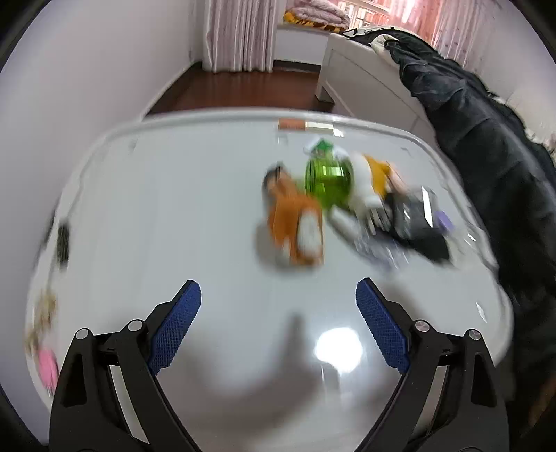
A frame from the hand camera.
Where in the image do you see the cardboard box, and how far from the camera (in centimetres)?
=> There isn't a cardboard box in this view.
